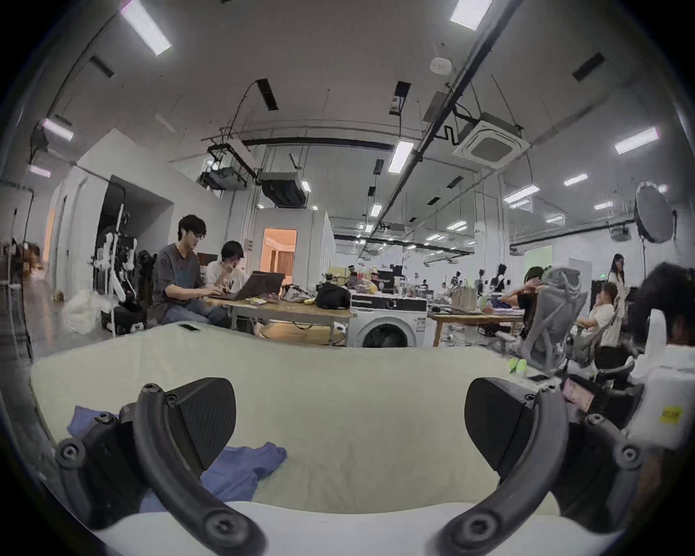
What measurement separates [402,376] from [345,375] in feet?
0.770

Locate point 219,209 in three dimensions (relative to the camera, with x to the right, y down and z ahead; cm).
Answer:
(-391.4, -211.1, 528.6)

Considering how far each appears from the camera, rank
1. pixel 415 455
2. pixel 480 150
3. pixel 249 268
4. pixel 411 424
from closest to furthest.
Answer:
1. pixel 415 455
2. pixel 411 424
3. pixel 480 150
4. pixel 249 268

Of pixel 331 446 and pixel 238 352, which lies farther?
pixel 238 352

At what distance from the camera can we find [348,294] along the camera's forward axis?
1.466 meters

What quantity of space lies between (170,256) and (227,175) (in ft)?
15.544

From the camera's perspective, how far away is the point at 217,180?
15.442ft

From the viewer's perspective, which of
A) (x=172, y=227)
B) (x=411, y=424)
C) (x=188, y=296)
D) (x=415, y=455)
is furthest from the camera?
(x=172, y=227)

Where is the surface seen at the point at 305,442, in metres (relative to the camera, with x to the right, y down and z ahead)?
(-0.094, 0.362, 0.357)

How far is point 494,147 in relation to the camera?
91.61 inches

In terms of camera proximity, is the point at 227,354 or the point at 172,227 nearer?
the point at 227,354

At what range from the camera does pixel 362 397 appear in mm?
588

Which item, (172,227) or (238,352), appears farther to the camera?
(172,227)

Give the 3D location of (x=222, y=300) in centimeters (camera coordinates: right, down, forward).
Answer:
(-82.0, 14.2, 118.1)

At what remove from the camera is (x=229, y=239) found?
217.50 inches

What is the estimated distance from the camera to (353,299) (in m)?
1.461

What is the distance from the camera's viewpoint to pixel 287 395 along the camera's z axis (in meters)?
0.552

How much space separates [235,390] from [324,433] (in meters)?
0.305

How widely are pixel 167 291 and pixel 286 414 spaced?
1.313m

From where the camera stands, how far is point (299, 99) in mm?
3726

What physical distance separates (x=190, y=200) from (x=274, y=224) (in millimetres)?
2760

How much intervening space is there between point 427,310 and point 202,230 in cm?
186.7

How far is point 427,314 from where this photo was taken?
1.486 m
